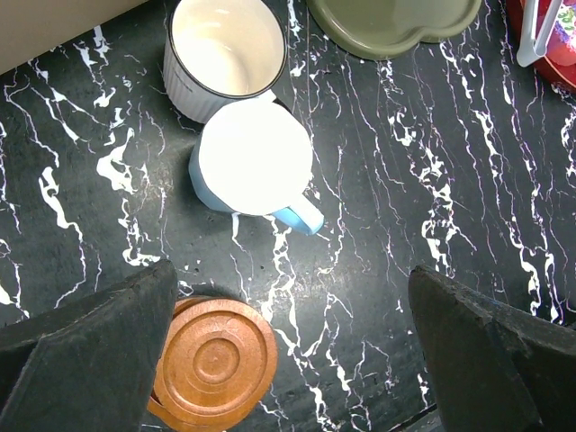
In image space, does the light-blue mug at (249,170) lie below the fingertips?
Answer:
No.
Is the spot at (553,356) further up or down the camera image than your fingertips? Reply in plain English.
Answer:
The spot at (553,356) is further down in the camera image.
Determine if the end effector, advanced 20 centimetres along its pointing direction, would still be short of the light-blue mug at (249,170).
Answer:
no
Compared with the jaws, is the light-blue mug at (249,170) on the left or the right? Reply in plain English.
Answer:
Relative to the end effector, the light-blue mug at (249,170) falls on the left.
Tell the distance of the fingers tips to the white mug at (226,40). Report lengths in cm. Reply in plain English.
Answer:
The gap between the jaw tips and the white mug at (226,40) is about 22.0 centimetres.
